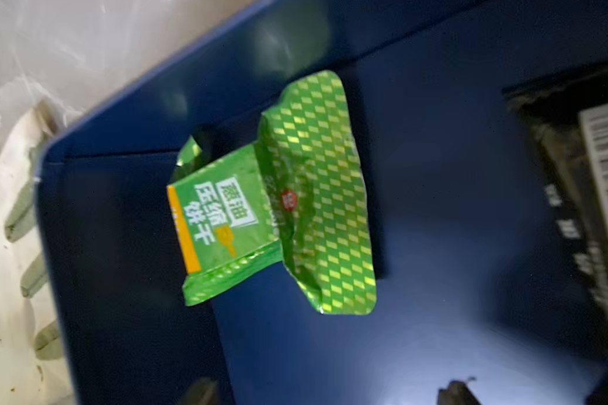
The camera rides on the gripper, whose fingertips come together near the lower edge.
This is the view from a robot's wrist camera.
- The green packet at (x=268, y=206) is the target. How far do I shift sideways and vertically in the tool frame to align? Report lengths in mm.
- To center the green packet at (x=268, y=206) on the tool axis, the gripper moves 16 mm to the left and 26 mm up.
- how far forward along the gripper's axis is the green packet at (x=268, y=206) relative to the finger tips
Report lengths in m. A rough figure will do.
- The fingertips would come level with the green packet at (x=268, y=206) after a forward move of 0.04 m.
